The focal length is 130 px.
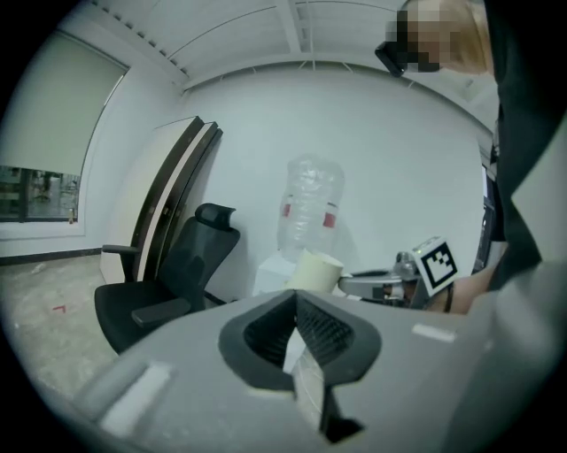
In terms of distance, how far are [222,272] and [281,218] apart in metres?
0.84

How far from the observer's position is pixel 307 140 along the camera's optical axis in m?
0.90

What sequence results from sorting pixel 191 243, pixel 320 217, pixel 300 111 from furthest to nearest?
pixel 300 111 → pixel 191 243 → pixel 320 217

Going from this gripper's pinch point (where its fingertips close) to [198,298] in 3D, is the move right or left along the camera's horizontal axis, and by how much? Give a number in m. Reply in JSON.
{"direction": "left", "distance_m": 0.497}

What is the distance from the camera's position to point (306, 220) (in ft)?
1.72

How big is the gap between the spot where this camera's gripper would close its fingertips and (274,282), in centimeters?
42.0

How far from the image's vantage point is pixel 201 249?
732 mm

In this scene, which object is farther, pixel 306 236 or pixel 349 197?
pixel 349 197

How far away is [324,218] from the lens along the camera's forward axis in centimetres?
51.5

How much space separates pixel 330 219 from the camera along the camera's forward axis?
0.53 metres

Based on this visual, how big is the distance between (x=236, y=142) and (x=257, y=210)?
0.67m

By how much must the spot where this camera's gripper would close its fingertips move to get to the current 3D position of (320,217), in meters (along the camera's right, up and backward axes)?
(0.122, 0.088, -0.405)

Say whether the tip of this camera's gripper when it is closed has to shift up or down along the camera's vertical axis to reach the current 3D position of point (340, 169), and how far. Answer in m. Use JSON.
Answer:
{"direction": "up", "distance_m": 0.281}

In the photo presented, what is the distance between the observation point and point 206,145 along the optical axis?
949 mm

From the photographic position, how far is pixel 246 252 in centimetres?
101.2

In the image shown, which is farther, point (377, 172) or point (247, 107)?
point (247, 107)

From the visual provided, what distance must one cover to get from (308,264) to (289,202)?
0.37 meters

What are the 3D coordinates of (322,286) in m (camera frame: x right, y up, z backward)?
(0.061, -0.103, -0.212)

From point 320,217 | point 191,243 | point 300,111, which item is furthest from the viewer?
point 300,111

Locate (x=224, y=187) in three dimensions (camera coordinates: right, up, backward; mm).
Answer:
(-532, 332, -1052)

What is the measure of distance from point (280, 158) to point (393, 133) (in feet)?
3.04

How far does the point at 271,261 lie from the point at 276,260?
2.4 cm

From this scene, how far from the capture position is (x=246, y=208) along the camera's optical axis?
1009mm

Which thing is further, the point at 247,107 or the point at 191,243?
the point at 247,107

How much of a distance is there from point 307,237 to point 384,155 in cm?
87.4

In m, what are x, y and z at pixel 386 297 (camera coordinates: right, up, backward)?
(0.159, -0.115, -0.170)

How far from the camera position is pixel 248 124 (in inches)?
39.79
